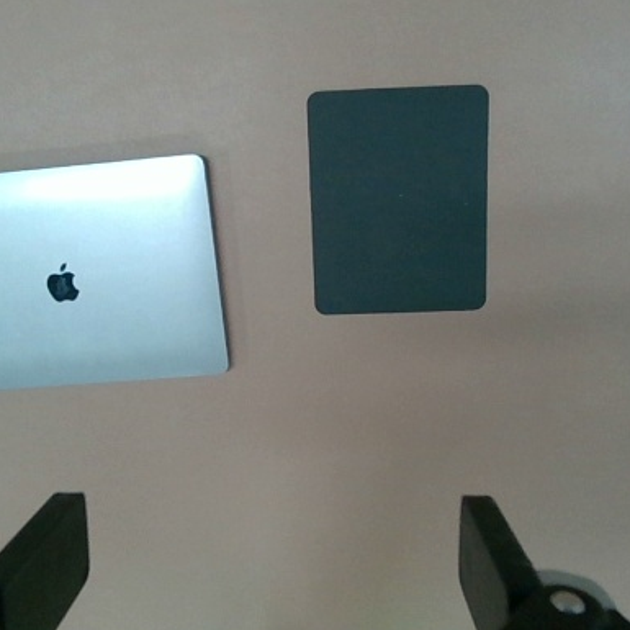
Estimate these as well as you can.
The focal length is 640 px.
Before I do anything, I need to know how wide the mat is. Measure in mm. Roughly is fine.
Answer: 163
Distance between the laptop at (63, 274) and the mat at (401, 202) please
Measure in mm. Roughly is fine.
Answer: 331
Give me the depth of the mat. Measure in mm. Roughly is fine.
Answer: 593
What depth would a depth sensor at the camera report for the laptop? Measure in mm. Roughly is fine.
Answer: 611
